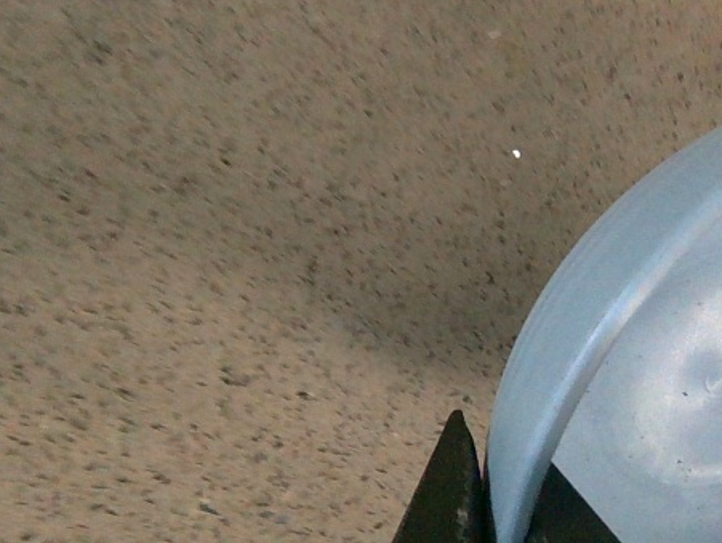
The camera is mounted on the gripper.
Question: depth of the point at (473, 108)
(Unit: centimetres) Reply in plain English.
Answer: The point at (473, 108) sits about 21.4 cm away.

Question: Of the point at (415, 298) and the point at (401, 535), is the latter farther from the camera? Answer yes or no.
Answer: no

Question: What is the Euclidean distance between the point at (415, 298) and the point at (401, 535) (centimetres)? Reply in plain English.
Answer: Close to 13.4 cm.

